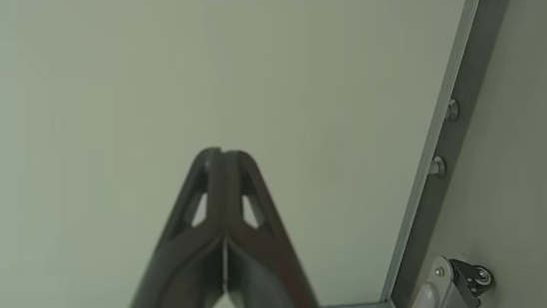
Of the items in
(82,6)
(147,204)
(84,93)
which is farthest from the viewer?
(147,204)

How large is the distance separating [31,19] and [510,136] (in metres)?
0.675

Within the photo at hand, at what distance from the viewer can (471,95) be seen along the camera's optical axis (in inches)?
32.07

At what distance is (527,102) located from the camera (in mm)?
700

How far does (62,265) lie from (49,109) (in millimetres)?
294

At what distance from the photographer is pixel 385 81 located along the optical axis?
0.728m

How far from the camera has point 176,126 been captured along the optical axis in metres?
0.699

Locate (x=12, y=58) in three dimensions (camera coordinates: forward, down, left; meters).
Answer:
(0.590, -0.124, 0.339)

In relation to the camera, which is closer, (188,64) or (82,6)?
(82,6)

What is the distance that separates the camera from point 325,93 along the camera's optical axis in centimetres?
72.0

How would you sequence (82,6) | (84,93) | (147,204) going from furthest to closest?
1. (147,204)
2. (84,93)
3. (82,6)

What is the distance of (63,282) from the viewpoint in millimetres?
811

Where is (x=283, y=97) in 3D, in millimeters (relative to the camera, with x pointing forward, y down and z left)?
(710, -82, -14)

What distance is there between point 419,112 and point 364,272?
336mm

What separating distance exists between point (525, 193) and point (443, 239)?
23.0 cm

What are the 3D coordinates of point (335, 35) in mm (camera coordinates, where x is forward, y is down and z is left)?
(673, -162, -83)

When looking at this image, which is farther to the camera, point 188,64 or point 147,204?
point 147,204

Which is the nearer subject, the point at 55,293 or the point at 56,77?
the point at 56,77

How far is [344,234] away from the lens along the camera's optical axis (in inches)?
34.71

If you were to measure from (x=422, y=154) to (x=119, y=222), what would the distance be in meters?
0.500

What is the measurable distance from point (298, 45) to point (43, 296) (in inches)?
23.95

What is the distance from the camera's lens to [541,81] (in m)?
0.673

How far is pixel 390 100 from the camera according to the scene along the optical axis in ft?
2.460
